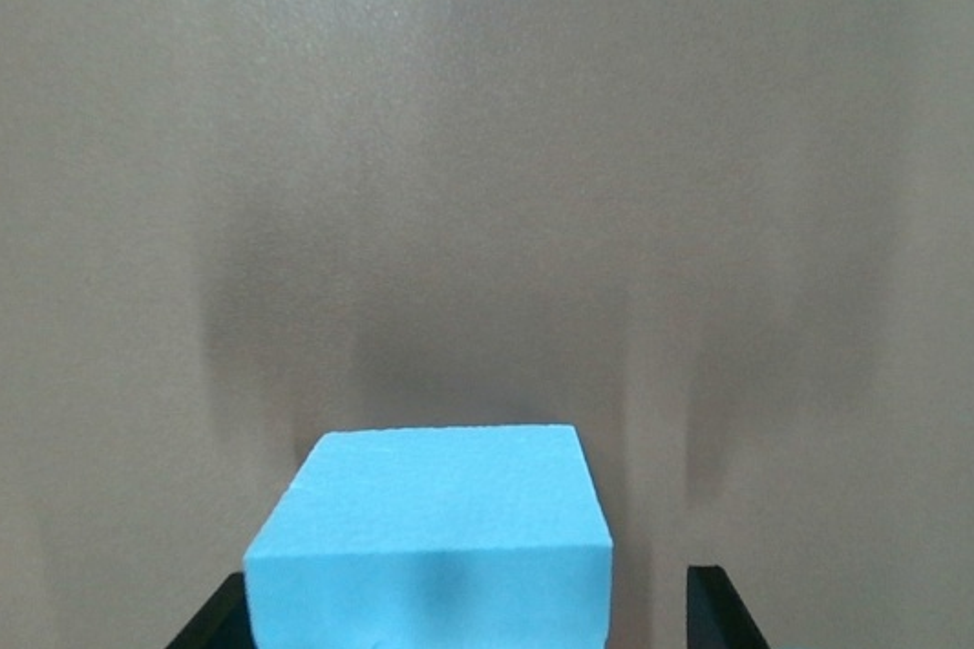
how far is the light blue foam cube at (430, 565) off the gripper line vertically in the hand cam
up: 27 millimetres
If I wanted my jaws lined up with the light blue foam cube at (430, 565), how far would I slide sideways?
left: 5 millimetres
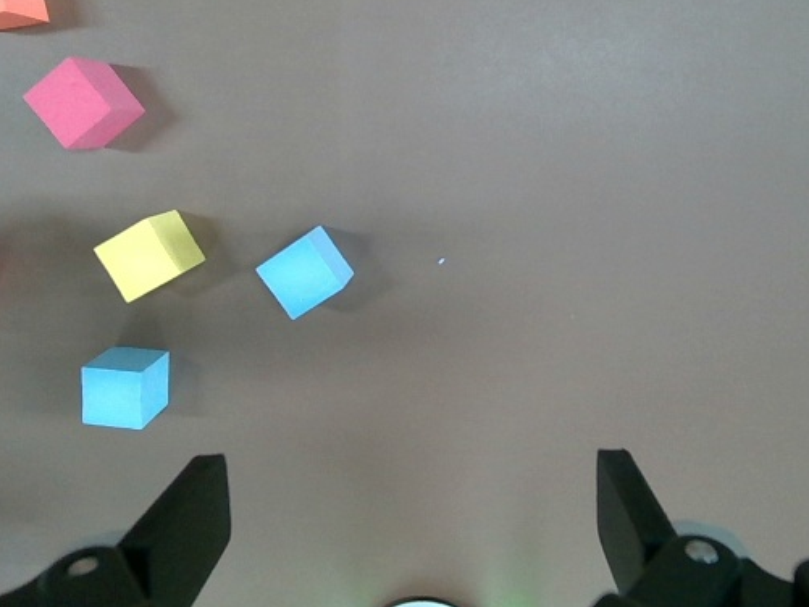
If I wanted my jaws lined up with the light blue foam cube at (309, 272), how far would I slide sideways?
left: 120 millimetres
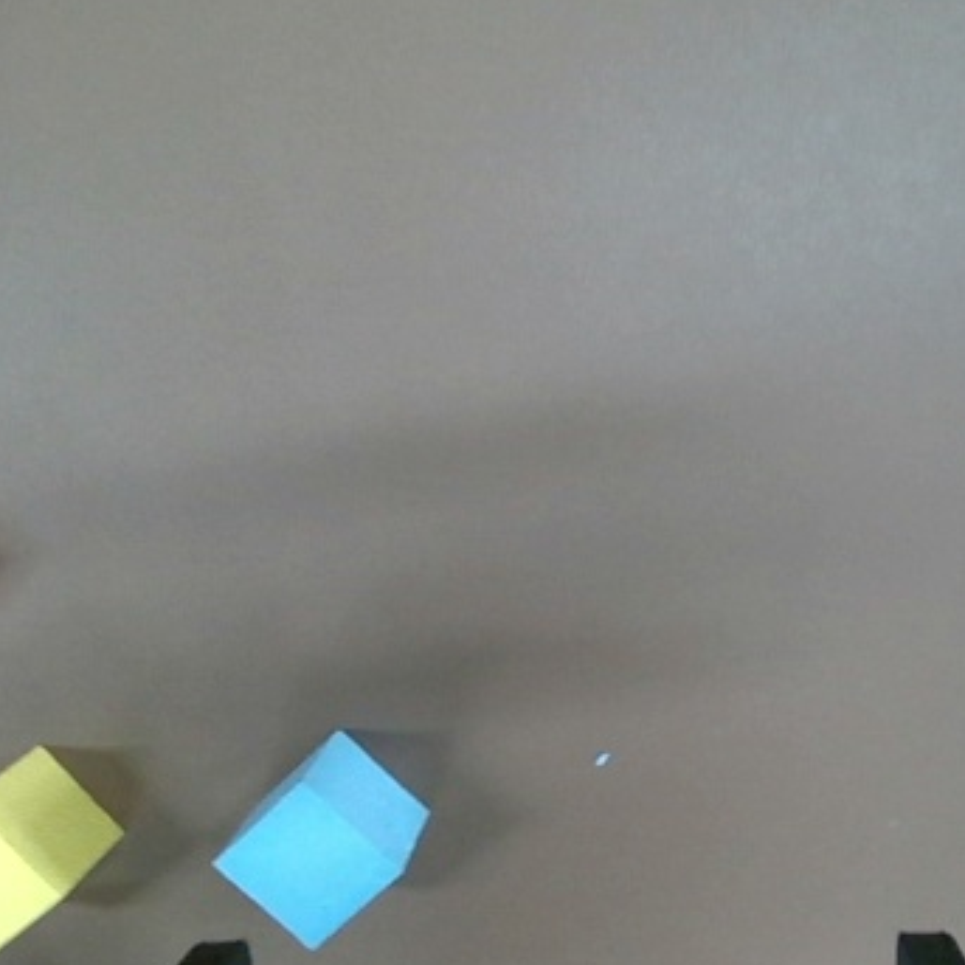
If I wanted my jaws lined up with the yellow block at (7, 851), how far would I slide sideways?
left: 270 millimetres
